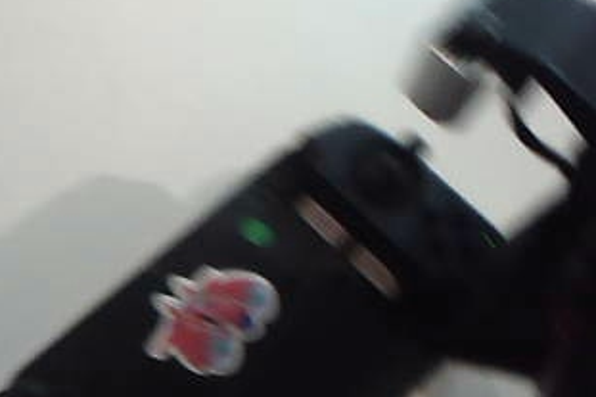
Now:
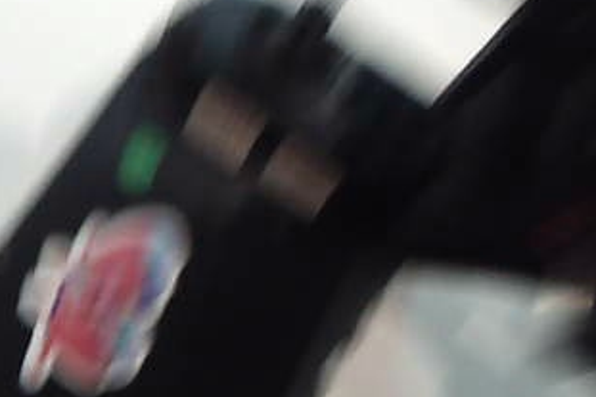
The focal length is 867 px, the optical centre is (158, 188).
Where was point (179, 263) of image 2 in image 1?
[270, 310]
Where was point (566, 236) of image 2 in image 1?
[558, 334]
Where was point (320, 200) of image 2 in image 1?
[386, 289]
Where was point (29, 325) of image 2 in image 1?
[160, 317]
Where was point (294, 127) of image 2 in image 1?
[373, 232]
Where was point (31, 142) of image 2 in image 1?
[183, 204]
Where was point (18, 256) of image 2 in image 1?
[162, 272]
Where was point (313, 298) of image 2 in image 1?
[369, 358]
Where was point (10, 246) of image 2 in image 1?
[158, 265]
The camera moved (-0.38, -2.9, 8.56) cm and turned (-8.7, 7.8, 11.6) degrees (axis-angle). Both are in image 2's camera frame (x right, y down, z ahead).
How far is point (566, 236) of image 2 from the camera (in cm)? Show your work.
Same point in image 1: (558, 334)
Lens distortion: small
With the camera's turn undone = (558, 334) rotated by (8.7, -7.8, -11.6) degrees = (428, 131)
Shift in x = 428 − 566 = -138 px
Pixels from centre = 428 − 158 = 270 px
Depth = (focal length × move right − pixels from centre × move ahead) ÷ shift = (867 × (-0.38) − 270 × 8.56) ÷ (-138) = (-329.46 − 2311.2) ÷ (-138) = -2640.66 ÷ (-138) = 19.1 cm
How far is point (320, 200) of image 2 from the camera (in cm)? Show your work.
Same point in image 1: (386, 289)
Lens distortion: small
With the camera's turn undone = (386, 289) rotated by (8.7, -7.8, -11.6) degrees = (266, 122)
Shift in y = 122 − 200 = -78 px
Pixels from centre = 122 − 188 = -66 px
Depth = (focal length × move down − pixels from centre × move ahead) ÷ shift = (867 × (-2.9) − (-66) × 8.56) ÷ (-78) = (-2514.3 − (-564.96)) ÷ (-78) = -1949.34 ÷ (-78) = 25.0 cm
